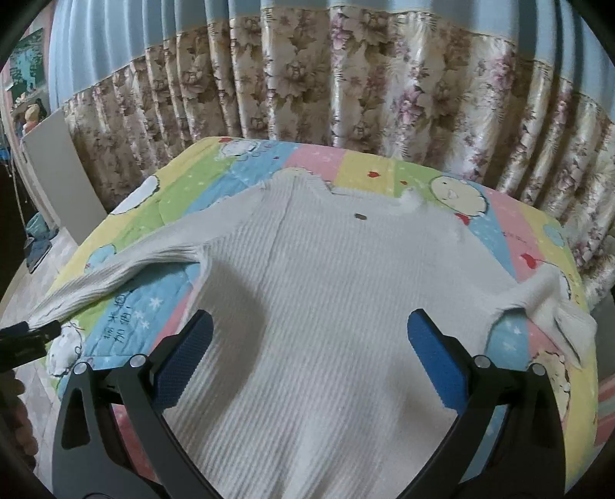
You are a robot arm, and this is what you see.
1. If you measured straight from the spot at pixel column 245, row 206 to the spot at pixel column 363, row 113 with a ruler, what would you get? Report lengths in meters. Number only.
0.526
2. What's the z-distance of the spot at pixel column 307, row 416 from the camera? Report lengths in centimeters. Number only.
16.5
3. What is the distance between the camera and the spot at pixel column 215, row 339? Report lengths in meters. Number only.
0.187
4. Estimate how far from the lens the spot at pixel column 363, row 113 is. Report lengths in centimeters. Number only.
64.4
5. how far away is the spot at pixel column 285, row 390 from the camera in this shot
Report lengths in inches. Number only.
7.2
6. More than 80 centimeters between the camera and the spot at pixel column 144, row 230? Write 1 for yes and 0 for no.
0
